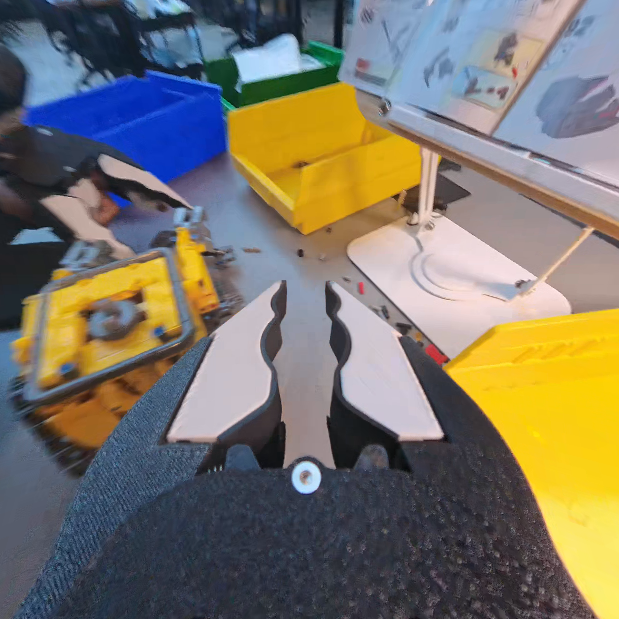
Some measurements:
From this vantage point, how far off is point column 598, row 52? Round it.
around 13 cm
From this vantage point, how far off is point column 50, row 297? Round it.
around 17 cm
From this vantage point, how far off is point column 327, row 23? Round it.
around 373 cm
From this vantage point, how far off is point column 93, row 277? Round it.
around 18 cm
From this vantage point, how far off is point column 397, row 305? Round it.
around 30 cm
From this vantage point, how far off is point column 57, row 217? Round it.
around 25 cm
